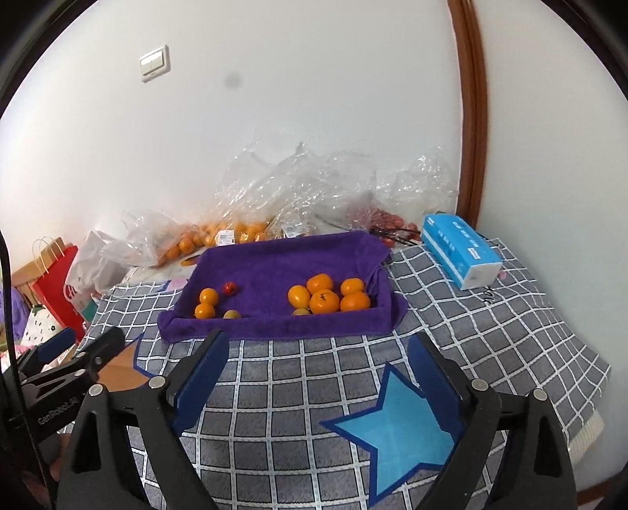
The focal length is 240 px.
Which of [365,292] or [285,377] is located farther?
[365,292]

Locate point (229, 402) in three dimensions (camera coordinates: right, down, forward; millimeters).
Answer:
(-107, 162, 243)

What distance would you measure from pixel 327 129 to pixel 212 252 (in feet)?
1.241

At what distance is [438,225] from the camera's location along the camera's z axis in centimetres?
39.6

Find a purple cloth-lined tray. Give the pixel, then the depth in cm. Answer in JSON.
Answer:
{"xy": [275, 259], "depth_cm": 47.0}

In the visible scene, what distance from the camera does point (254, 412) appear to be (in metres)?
0.233

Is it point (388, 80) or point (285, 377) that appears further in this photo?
point (388, 80)

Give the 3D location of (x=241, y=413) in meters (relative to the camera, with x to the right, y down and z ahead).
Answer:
(-0.089, 0.168, 0.231)

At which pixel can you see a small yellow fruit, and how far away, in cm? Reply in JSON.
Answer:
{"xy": [232, 314], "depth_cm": 33.0}

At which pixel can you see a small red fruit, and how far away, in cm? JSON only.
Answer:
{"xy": [230, 288], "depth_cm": 39.0}

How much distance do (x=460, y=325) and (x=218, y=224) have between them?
0.533 metres

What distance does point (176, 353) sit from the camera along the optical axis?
0.307 metres

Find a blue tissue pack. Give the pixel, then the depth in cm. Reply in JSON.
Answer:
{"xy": [459, 251], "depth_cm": 34.0}

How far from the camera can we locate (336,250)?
46.9 centimetres

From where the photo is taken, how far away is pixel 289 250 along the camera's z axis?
47.5 centimetres

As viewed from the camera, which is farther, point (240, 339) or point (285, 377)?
point (240, 339)

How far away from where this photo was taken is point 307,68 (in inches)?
16.05

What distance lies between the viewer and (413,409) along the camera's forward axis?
0.711ft

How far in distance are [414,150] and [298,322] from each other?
1.685 feet

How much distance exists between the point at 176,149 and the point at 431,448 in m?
0.745

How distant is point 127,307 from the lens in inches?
15.49
